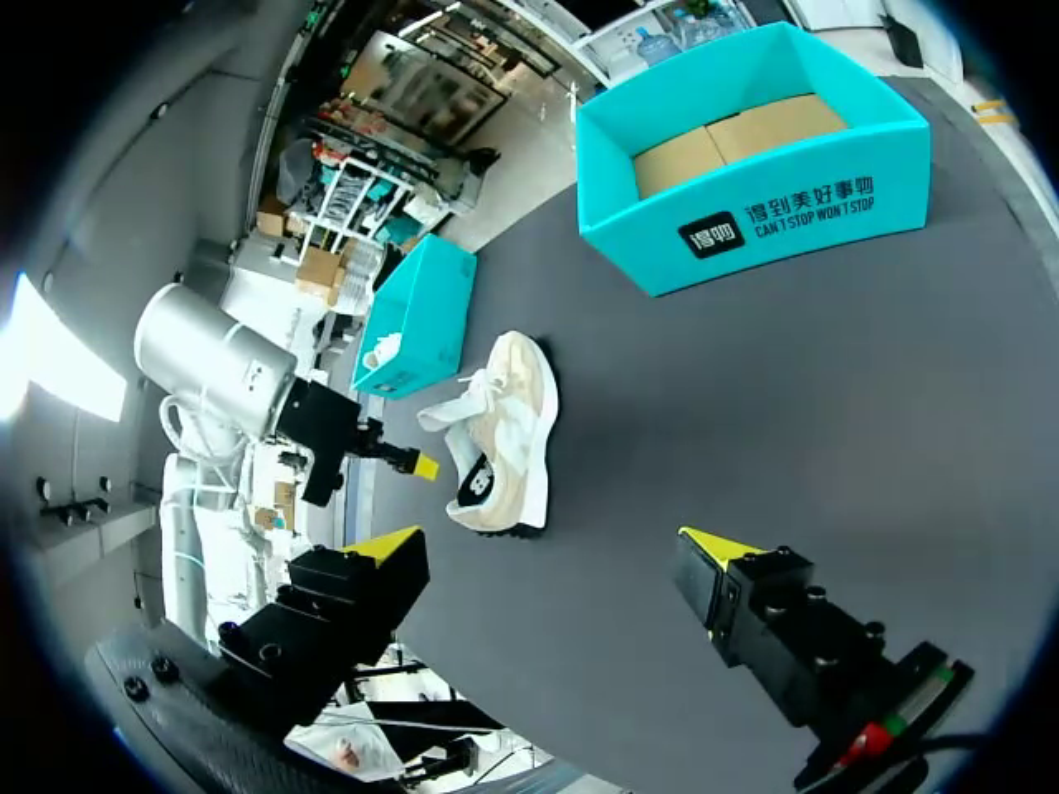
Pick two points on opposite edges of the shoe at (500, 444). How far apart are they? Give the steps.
Actual span ≈ 21.3 cm
Endpoints: (478, 371), (525, 524)
Apparent span = √((525 − 478)² + (524 − 371)²) = 160 px
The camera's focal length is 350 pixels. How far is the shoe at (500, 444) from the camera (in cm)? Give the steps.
Depth = focal length × actual span ÷ apparent span = 350 × 21.3 ÷ 160 = 46.6 cm
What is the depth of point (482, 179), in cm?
298.9
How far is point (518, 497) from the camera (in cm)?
42.6
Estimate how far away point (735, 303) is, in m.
0.322
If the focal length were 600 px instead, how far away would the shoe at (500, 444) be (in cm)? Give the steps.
Depth = focal length × actual span ÷ apparent span = 600 × 21.3 ÷ 160 = 79.9 cm
